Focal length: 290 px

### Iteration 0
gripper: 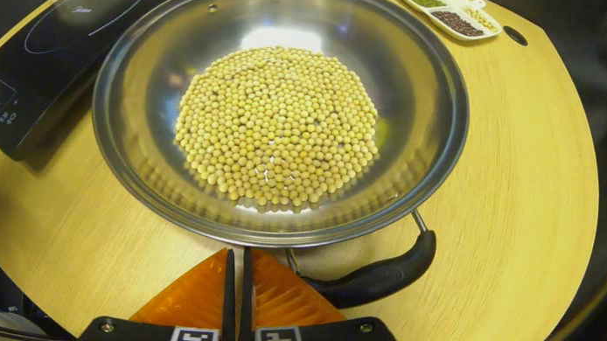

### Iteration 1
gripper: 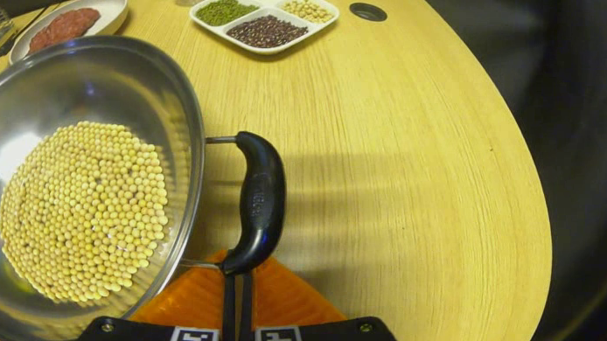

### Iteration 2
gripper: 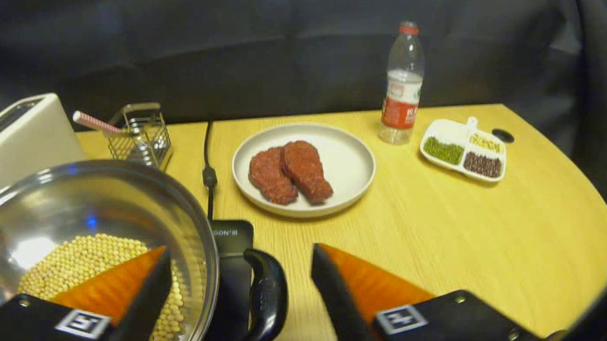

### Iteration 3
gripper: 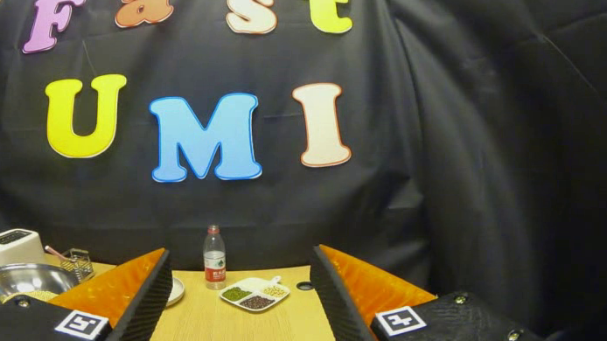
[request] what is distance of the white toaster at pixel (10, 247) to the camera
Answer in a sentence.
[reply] Along the camera's viewing axis, the white toaster at pixel (10, 247) is 41.2 centimetres out.
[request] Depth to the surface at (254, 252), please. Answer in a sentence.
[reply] Judging by eye, the surface at (254, 252) is 87.3 centimetres from the camera.
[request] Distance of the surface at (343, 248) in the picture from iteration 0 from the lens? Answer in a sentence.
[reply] Looking through the camera, the surface at (343, 248) in the picture from iteration 0 is about 19.5 centimetres away.
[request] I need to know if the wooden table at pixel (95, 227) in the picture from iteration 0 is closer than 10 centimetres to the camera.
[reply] nope
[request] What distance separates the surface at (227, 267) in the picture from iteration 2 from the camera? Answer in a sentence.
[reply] The camera's distance to the surface at (227, 267) in the picture from iteration 2 comes out to 22.6 centimetres.
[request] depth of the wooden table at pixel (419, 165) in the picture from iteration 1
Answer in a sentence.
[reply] Measured from the camera, the wooden table at pixel (419, 165) in the picture from iteration 1 is 21.9 centimetres away.
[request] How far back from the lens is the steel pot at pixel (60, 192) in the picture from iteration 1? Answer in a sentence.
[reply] The estimated depth of the steel pot at pixel (60, 192) in the picture from iteration 1 from the camera is 15.8 centimetres.
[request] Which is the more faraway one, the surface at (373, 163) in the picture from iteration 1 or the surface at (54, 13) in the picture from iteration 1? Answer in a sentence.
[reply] Of the surface at (373, 163) in the picture from iteration 1 and the surface at (54, 13) in the picture from iteration 1, the one farther from the camera is the surface at (54, 13) in the picture from iteration 1.
